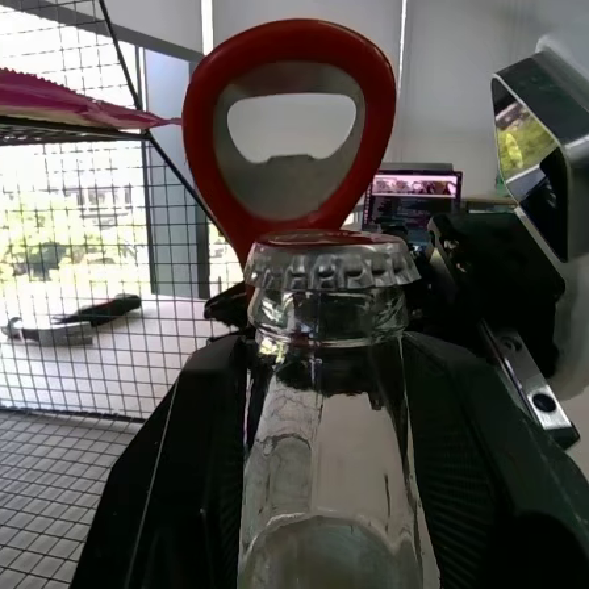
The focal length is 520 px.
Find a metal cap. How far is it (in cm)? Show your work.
Location: (297, 259)
Edges: (247, 260), (412, 260)
Span in the image = 412 − 247 = 165 px
Real span ≈ 3.0 cm
Depth = focal length × real span / span in the image = 520 × 3.0 / 165 = 9.5 cm
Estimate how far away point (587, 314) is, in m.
0.14
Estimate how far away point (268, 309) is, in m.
0.09
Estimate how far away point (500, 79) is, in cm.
11.9
